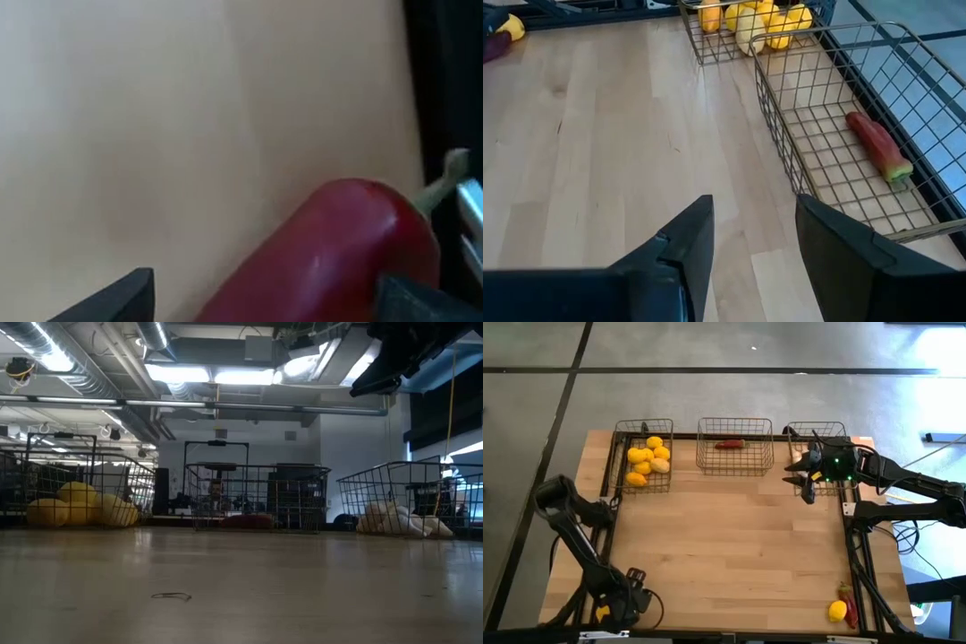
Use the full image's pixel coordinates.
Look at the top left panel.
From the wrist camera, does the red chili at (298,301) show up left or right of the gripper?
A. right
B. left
A

